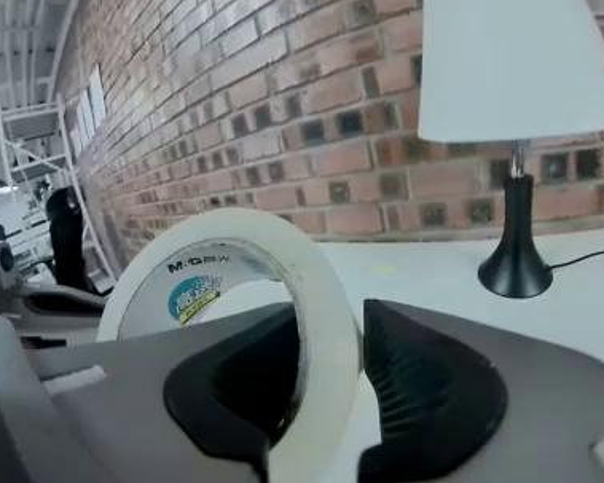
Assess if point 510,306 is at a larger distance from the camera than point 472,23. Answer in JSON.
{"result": true}

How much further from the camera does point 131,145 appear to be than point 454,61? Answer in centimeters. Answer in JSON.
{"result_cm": 71.2}

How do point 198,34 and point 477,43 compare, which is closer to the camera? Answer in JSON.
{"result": "point 477,43"}

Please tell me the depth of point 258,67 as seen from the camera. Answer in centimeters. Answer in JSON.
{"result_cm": 39.6}

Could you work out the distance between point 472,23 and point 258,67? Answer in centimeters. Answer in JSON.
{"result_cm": 41.0}

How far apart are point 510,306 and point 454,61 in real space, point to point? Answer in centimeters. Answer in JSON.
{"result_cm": 26.0}

